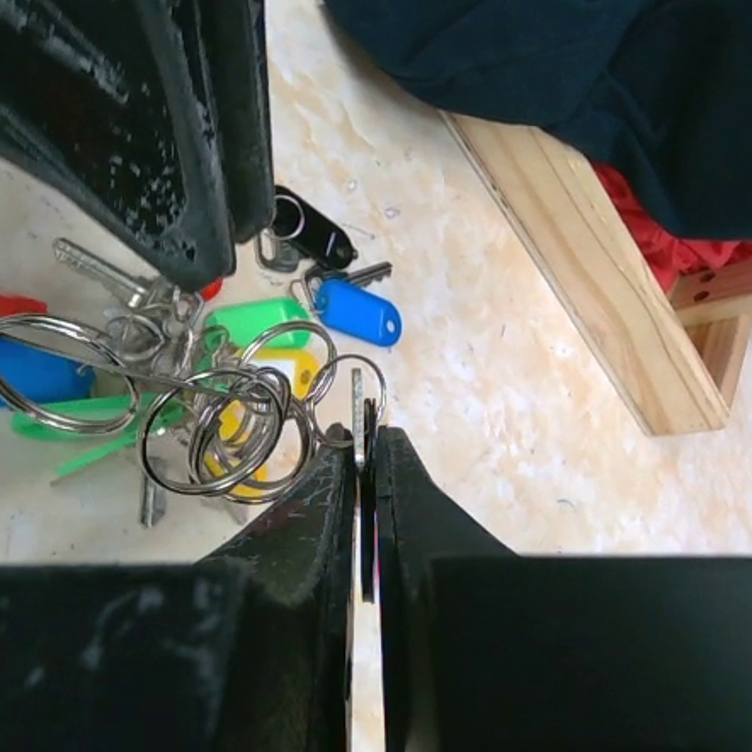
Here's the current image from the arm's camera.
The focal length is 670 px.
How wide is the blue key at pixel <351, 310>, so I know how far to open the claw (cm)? ~2.1cm
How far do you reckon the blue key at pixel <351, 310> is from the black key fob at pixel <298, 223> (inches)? ~1.7in
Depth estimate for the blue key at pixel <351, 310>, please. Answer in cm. ~28.5cm
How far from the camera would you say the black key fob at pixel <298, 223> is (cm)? ~27.3cm
